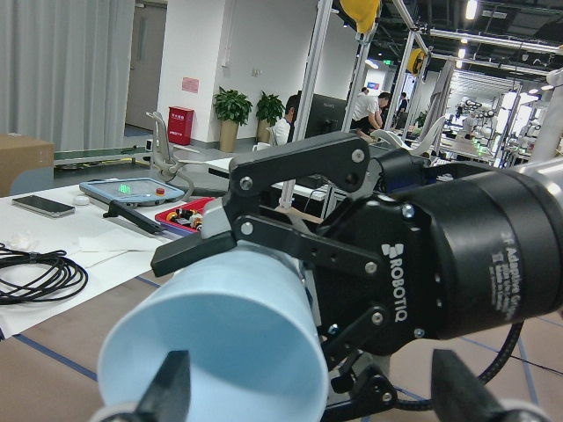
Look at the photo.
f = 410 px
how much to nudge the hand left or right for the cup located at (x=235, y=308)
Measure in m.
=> left by 0.030
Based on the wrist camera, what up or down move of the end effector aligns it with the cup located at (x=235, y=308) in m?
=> up by 0.023
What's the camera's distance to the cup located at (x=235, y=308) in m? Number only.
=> 0.152
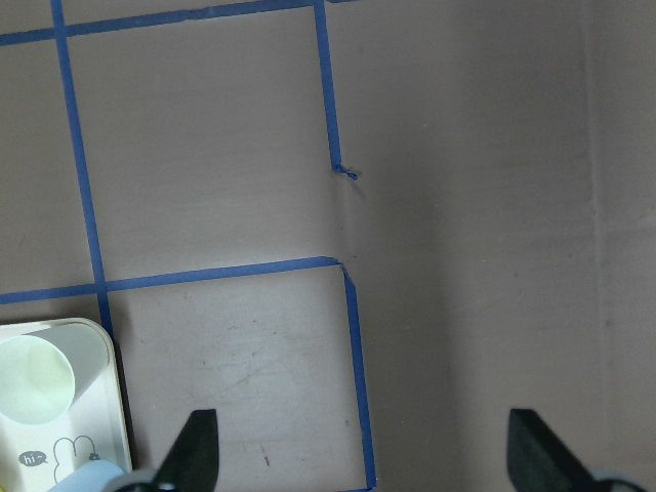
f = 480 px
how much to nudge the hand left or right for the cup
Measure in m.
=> left by 0.291
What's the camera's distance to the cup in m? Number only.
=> 0.465
